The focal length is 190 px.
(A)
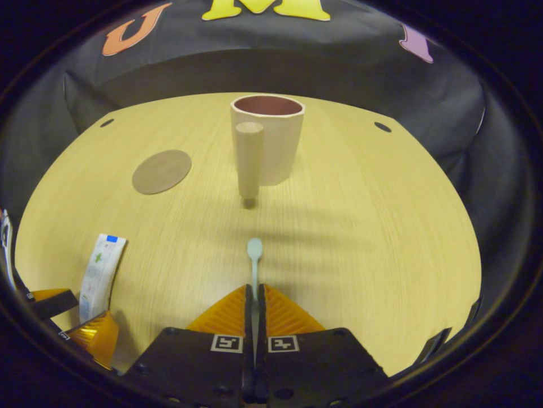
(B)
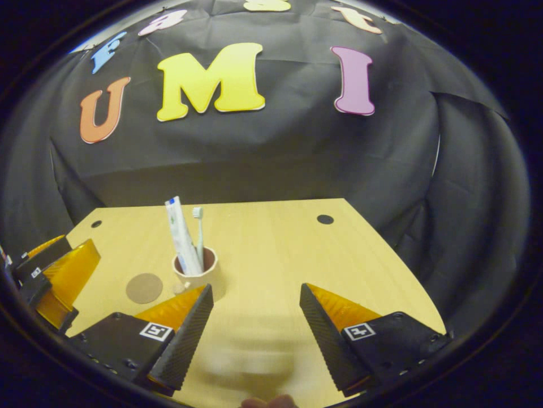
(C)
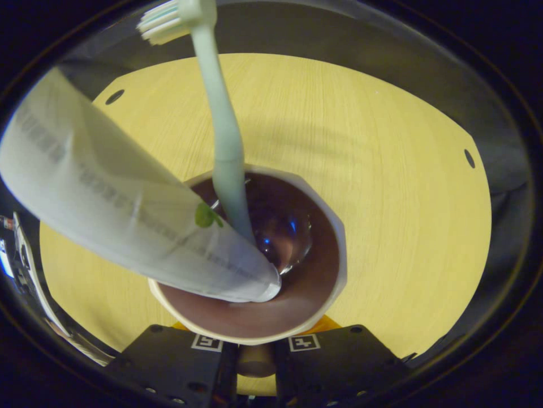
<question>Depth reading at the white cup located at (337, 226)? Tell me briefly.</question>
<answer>About 0.069 m from the camera.</answer>
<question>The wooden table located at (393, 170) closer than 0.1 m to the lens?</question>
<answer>nope</answer>
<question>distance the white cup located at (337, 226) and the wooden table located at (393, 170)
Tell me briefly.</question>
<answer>roughly 0.194 m</answer>
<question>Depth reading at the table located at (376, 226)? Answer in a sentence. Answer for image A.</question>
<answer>It's roughly 0.198 m from the lens.</answer>
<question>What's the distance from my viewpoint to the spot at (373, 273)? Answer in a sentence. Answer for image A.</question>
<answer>It's 0.160 m away.</answer>
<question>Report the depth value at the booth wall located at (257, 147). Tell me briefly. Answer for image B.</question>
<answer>0.513 m.</answer>
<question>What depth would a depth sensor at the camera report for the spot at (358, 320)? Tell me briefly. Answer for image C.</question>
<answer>About 0.156 m.</answer>
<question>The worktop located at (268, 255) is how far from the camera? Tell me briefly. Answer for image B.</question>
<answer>Approximately 0.406 m.</answer>
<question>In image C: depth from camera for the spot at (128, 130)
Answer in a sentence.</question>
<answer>It's roughly 0.182 m from the lens.</answer>
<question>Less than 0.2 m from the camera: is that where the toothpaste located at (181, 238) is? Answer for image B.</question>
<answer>nope</answer>
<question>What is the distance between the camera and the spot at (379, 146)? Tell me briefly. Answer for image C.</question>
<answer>Close to 0.200 m.</answer>
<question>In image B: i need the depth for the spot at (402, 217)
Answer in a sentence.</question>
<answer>It's roughly 0.662 m from the lens.</answer>
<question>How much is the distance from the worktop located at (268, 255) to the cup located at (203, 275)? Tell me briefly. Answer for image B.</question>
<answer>Just about 0.202 m.</answer>
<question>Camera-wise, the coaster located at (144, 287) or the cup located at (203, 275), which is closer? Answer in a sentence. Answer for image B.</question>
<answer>The cup is nearer.</answer>
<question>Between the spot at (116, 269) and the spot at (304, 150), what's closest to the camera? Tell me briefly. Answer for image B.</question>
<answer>The spot at (116, 269), I think.</answer>
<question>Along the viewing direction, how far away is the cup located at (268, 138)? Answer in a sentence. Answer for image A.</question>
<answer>I'd say 0.161 m.</answer>
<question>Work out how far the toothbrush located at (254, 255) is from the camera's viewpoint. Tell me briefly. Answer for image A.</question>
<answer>Somewhere near 0.158 m.</answer>
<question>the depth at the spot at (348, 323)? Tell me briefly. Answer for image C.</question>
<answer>Looks like 0.154 m.</answer>
